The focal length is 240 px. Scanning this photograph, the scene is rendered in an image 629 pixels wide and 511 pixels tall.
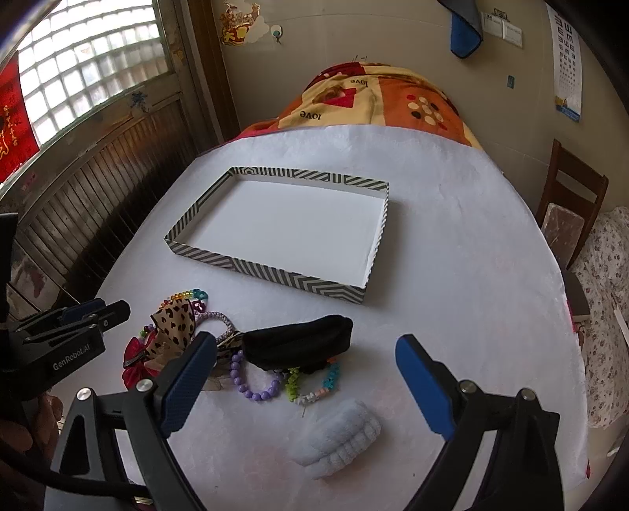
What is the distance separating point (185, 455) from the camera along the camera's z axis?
0.611 feet

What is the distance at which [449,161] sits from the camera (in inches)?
16.51

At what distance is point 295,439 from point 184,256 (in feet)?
1.045

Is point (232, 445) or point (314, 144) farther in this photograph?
point (314, 144)

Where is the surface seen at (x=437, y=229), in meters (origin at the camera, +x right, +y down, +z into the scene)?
(0.222, -0.065, 0.351)

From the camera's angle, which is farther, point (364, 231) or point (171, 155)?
point (171, 155)

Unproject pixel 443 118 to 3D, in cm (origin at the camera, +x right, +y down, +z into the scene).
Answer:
(38.0, -40.7, 47.8)

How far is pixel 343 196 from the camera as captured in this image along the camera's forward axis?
41.8 centimetres

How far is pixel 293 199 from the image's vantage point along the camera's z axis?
426mm

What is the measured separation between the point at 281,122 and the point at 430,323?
544 mm

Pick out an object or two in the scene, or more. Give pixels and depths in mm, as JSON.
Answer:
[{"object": "white tablecloth", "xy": [452, 244], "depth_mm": 330}]

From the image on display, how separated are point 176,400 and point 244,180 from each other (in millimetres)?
492

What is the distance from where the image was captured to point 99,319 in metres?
0.133

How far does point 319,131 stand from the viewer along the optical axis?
0.491 m

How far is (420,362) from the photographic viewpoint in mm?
84

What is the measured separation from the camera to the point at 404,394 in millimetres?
215

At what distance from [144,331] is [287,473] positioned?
266 millimetres

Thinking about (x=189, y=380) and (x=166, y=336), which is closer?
(x=189, y=380)
